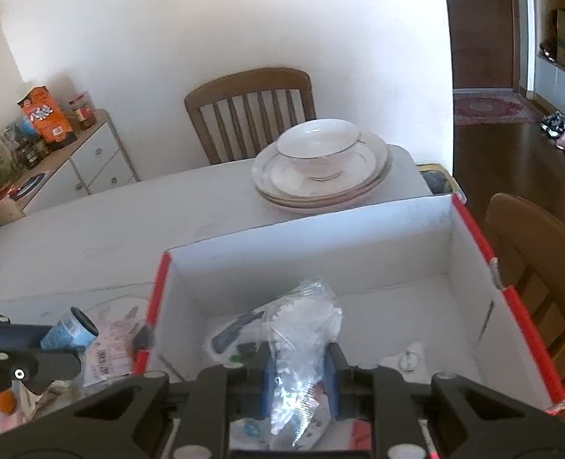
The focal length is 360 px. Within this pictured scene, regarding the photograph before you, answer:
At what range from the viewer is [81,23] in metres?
1.046

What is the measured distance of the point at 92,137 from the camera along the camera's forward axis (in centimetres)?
120.4

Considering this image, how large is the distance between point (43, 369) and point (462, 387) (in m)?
0.196

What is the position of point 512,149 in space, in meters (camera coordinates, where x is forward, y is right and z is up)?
(1.870, 1.390, 0.525)

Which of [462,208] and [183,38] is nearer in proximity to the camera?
[462,208]

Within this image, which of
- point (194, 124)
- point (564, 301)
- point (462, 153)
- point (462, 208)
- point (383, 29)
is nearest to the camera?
point (462, 208)

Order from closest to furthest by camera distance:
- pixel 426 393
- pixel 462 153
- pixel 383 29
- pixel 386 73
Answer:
pixel 426 393 < pixel 383 29 < pixel 386 73 < pixel 462 153

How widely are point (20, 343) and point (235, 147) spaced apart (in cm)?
122.9

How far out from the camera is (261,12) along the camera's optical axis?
104.4cm

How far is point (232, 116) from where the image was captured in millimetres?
1269

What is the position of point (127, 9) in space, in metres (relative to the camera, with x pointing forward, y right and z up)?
(1.026, -0.552, 0.790)

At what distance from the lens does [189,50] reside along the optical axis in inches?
44.78

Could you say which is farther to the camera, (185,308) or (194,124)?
(194,124)

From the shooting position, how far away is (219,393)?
0.253ft

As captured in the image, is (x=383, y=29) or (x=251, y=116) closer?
(x=383, y=29)

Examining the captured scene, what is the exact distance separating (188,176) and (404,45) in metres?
0.872

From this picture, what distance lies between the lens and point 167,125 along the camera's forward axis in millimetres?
1337

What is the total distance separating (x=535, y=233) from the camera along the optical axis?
369 millimetres

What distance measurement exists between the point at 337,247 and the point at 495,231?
10.33 inches

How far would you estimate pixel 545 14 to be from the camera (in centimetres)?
181.6

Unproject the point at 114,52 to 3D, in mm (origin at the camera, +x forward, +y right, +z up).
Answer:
(1135, -624, 668)

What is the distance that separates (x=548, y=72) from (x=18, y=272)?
10.353 feet

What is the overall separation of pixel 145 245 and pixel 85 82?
1.063 meters
